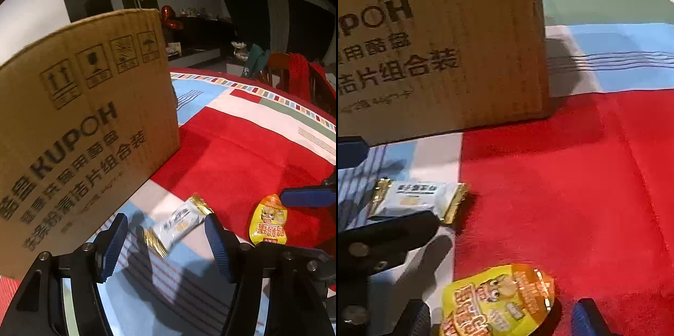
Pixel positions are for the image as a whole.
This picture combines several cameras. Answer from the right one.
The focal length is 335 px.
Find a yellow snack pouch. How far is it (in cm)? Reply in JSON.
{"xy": [496, 312], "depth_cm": 11.4}
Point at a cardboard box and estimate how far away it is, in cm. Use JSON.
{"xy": [388, 43], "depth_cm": 14.9}
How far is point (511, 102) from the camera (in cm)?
18.6
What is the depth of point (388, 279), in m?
0.148
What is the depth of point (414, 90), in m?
0.175
